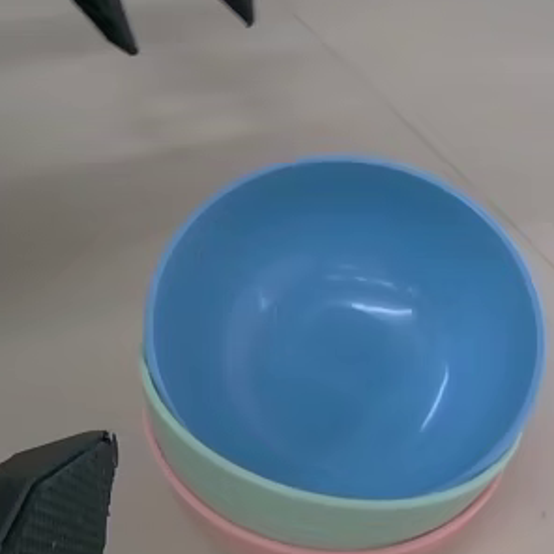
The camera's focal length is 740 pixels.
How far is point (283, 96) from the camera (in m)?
0.52
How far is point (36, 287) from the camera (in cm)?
37.1
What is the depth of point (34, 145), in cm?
45.2
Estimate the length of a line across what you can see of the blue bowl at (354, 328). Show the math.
Actual size ≈ 13.0 cm
Edge pixels: (153, 278), (540, 375)
Size in pixels = √((540 - 153)² + (375 - 278)²) = 399 px
